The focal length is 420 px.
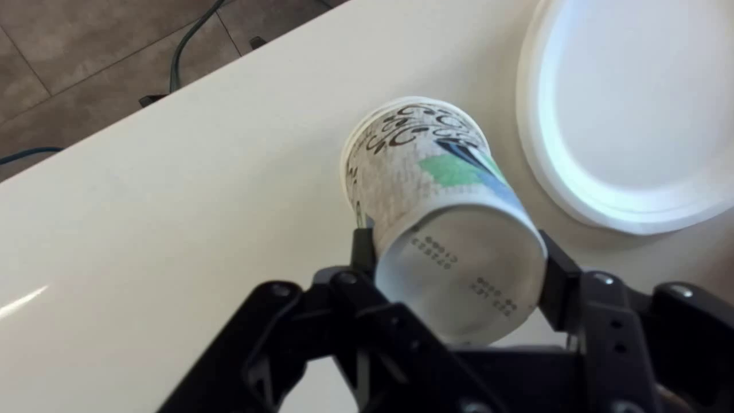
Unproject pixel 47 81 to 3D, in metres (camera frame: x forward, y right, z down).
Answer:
(1.046, -0.798, -0.314)

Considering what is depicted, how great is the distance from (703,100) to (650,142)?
0.047 meters

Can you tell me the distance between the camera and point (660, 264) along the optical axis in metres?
0.351

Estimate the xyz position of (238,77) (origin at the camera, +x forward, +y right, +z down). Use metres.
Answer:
(0.273, -0.085, -0.085)

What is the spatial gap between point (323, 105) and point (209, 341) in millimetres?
201

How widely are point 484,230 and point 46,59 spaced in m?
1.270

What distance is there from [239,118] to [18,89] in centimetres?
111.9

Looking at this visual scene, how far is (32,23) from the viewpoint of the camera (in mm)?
1004

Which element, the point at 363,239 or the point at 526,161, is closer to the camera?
the point at 363,239

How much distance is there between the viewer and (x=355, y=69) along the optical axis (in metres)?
0.279

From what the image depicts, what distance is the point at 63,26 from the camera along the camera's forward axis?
1.012m

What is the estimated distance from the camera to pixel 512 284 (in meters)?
0.151

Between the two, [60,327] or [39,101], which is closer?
[60,327]

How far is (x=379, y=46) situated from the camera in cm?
27.7

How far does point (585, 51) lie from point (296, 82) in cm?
19.9

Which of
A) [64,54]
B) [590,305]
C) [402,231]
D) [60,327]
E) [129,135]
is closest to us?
[590,305]

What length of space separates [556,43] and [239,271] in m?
0.271

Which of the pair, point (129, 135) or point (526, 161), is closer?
point (129, 135)

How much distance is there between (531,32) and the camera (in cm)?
27.1

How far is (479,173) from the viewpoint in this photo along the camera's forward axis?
0.156m

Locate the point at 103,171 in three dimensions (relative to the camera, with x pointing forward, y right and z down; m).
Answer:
(0.281, -0.177, -0.025)

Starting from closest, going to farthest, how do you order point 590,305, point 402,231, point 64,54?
point 590,305, point 402,231, point 64,54

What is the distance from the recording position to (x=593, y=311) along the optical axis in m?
0.100
